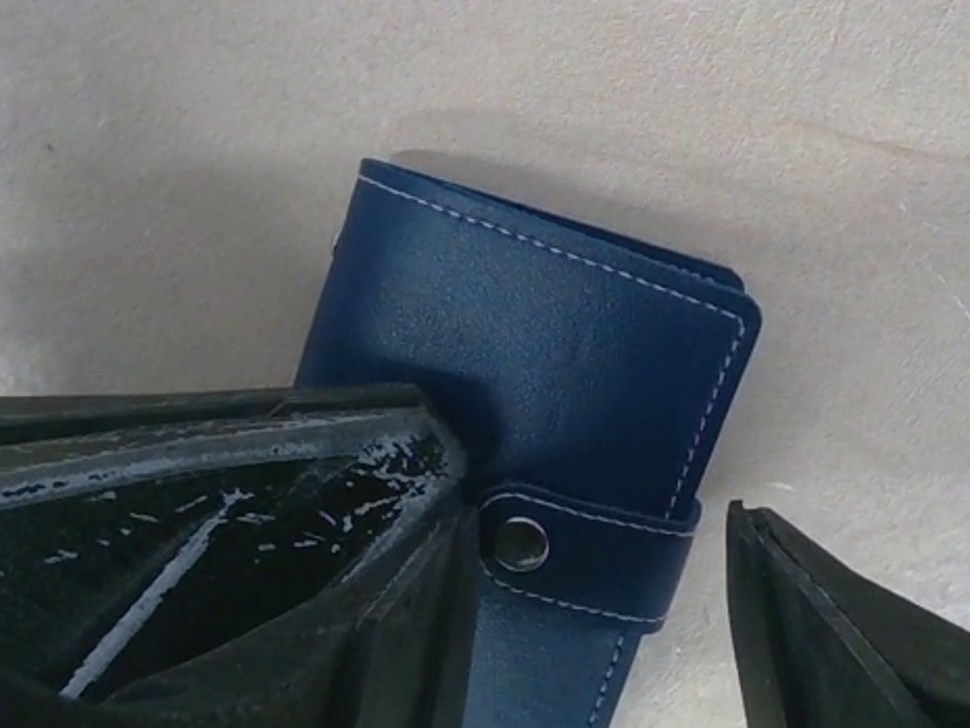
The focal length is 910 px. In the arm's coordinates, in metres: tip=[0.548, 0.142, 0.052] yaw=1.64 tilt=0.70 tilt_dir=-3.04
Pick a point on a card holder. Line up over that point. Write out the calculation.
Card holder: pixel (570, 336)
Where the gripper would land: (601, 544)
Error right in the image ≈ -0.005 m
Error up in the image ≈ 0.035 m
Image right, in the arm's axes = (cos(yaw), sin(yaw)) = (cos(1.64), sin(1.64)) = (-0.069, 0.998)
Image up, in the arm's axes = (-sin(yaw), cos(yaw)) = (-0.998, -0.069)
Move = error right × image right + error up × image up = -0.005 × (-0.069, 0.998) + 0.035 × (-0.998, -0.069) = (-0.035, -0.007) m
New position = tip + move = (0.548, 0.142) + (-0.035, -0.007) = (0.513, 0.135) m
Distance to move = √((-0.035)² + (-0.007)²) = 0.036 m
Lined up before the move (within 0.02 m)? 0.036 ≥ 0.02, so no
